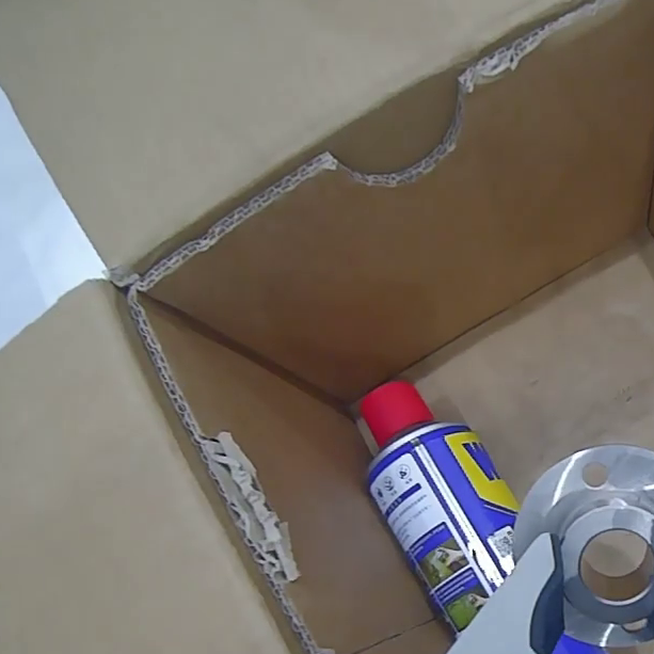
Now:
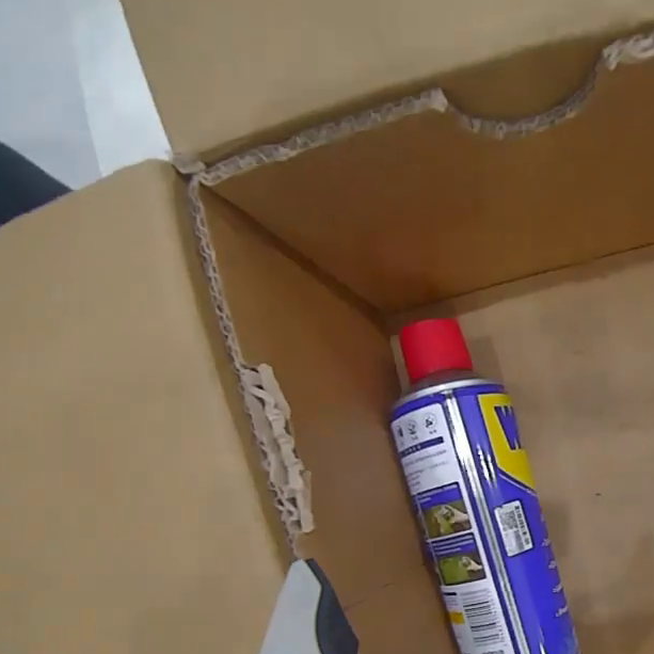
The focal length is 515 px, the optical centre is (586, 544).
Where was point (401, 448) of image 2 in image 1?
[384, 508]
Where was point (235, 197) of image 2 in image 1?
[173, 300]
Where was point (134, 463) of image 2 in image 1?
[115, 553]
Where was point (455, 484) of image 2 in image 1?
[441, 525]
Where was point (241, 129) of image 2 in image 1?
[164, 234]
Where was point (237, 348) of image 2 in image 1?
[194, 423]
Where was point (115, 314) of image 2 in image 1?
[78, 420]
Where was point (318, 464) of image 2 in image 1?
[297, 522]
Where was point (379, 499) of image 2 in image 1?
[375, 565]
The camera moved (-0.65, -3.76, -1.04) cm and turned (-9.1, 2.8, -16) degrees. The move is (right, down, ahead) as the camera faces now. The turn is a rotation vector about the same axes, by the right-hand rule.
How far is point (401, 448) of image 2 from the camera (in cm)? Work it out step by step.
Same point in image 1: (384, 508)
Lens distortion: small
Corrected for the turn = (384, 508) rotated by (9.1, -2.8, 16) degrees = (378, 362)
Parallax in y = 362 − 448 = -86 px
Pixels from centre = 362 − 544 = -182 px
Depth = (focal length × move down − pixels from centre × move ahead) / parallax = (515 × (-3.76) − (-182) × (-1.04)) / (-86) = (-1936.4 − 189.28) / (-86) = -2125.68 / (-86) = 24.7 cm
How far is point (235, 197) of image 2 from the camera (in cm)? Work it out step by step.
Same point in image 1: (173, 300)
Lens distortion: too large to triangulate
Estimated depth ≈ 16.2 cm
